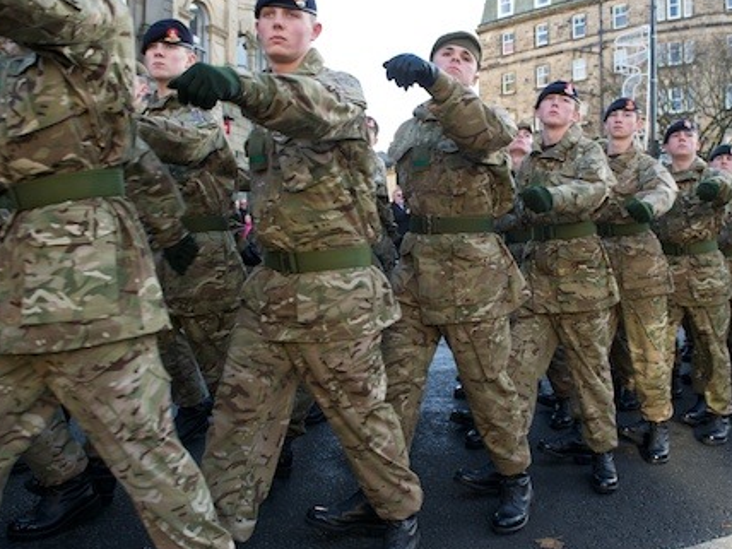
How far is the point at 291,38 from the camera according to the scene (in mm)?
2718

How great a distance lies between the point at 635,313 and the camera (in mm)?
4555

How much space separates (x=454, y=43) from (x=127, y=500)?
287 cm

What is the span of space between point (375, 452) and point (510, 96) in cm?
4566

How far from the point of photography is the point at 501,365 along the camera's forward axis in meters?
3.31

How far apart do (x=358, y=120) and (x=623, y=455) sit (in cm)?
306

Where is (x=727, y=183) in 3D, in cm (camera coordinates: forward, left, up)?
(462, -253, 63)

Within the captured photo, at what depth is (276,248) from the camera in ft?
9.10

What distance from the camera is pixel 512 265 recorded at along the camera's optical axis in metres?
3.54

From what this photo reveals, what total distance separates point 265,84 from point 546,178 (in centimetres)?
240

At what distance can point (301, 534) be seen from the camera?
3.25 metres

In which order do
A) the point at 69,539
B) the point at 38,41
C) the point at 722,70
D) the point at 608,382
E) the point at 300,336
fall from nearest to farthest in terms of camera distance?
the point at 38,41 → the point at 300,336 → the point at 69,539 → the point at 608,382 → the point at 722,70

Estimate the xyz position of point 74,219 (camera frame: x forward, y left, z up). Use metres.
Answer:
(2.20, 0.91, 0.17)

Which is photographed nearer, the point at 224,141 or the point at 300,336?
the point at 300,336

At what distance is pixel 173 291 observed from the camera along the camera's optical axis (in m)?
4.25

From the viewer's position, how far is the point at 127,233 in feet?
7.60

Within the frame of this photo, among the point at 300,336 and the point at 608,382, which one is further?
the point at 608,382

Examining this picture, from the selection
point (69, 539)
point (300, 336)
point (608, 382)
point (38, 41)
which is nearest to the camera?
point (38, 41)

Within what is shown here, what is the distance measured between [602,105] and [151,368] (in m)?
35.7

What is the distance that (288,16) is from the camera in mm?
2710

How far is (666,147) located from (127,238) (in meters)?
4.56

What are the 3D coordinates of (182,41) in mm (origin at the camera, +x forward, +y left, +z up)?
(4396, 1169, 1486)

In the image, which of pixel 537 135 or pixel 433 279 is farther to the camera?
pixel 537 135
